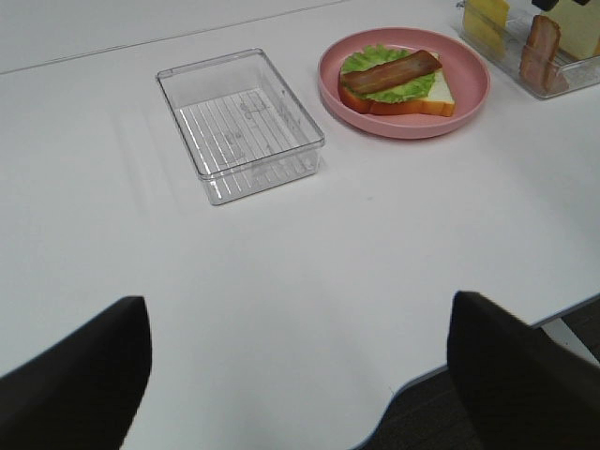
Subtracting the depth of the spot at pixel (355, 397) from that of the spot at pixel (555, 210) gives 11.9 cm.
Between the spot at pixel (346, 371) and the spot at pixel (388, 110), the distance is 31.5 cm.
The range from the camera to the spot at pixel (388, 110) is 54.9 cm.
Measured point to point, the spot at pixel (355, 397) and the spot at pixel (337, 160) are 25.6 cm apart.
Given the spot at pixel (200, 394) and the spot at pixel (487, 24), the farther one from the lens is the spot at pixel (487, 24).
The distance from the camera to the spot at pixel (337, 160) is 51.5 cm.
